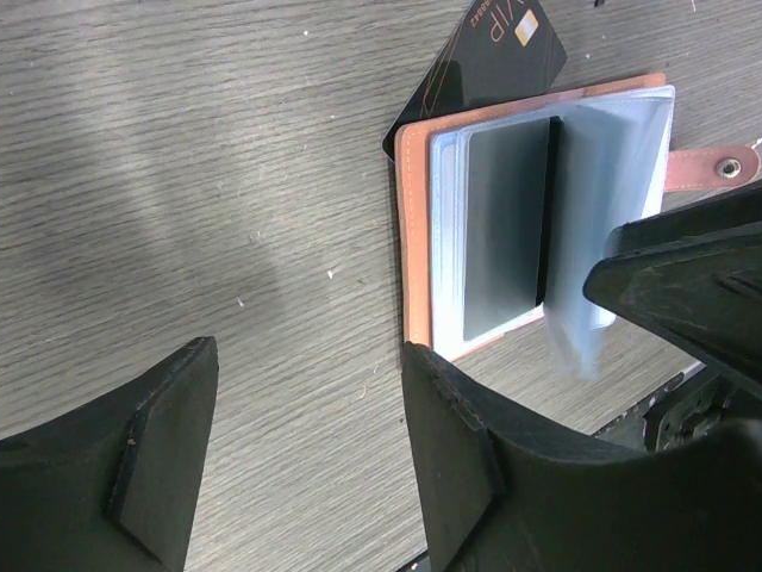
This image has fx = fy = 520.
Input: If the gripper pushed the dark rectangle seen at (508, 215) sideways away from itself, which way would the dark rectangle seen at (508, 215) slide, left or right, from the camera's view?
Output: Right.
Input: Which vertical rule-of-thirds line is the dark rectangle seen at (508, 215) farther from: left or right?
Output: Left.
